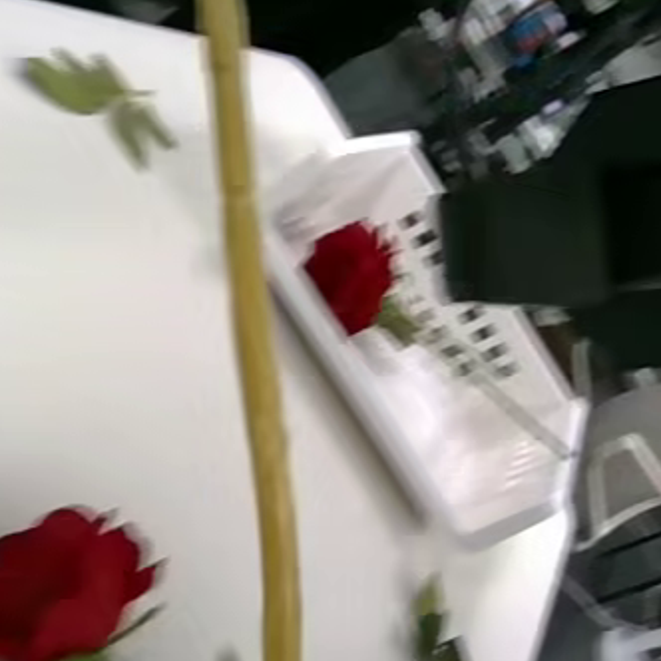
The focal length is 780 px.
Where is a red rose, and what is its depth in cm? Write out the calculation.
Pixel: (353, 271)
Edges: (330, 233), (379, 306)
Size in pixels = √((379 - 330)² + (306 - 233)²) = 88 px
Actual size ≈ 7.9 cm
Depth = focal length × actual size / size in pixels = 780 × 7.9 / 88 = 70.0 cm
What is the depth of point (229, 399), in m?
0.582
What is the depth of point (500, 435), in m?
0.879
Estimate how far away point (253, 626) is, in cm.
49.0
